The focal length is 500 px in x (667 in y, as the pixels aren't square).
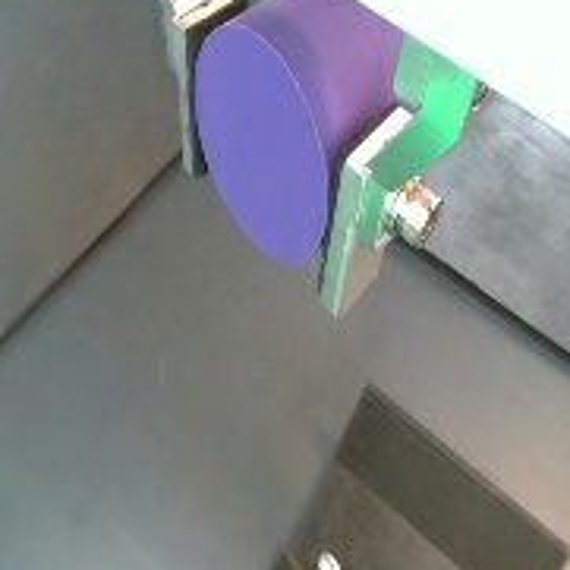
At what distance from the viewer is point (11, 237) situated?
309 millimetres

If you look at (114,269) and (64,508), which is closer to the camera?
(64,508)

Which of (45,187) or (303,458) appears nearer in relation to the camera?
(303,458)

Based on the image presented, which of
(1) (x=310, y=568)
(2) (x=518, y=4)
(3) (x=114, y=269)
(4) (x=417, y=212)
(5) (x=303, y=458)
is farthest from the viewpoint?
(3) (x=114, y=269)

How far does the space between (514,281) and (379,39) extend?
0.897 feet

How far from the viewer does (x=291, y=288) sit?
36.2 cm

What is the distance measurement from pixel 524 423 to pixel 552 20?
0.310 m

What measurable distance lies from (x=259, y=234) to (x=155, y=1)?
0.300 metres

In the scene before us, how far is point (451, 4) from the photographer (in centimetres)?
7.3

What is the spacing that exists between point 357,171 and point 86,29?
1.007 feet

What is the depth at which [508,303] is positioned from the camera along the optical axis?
365 mm

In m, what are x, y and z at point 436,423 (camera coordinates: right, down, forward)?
(0.097, 0.068, 0.326)

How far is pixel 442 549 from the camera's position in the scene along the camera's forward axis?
28.0 centimetres

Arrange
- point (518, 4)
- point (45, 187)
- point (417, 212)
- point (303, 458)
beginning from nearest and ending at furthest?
point (518, 4) → point (417, 212) → point (303, 458) → point (45, 187)

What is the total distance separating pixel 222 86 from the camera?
133mm

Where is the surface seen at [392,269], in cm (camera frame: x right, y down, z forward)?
(8.0, -0.9, 38.2)

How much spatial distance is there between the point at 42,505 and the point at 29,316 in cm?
10.2

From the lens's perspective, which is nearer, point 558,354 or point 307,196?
point 307,196

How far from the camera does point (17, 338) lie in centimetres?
31.4

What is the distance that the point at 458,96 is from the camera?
98 mm

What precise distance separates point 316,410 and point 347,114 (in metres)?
0.218

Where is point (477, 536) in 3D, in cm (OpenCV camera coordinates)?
(10.5, 10.4, 27.4)

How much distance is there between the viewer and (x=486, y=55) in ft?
0.237
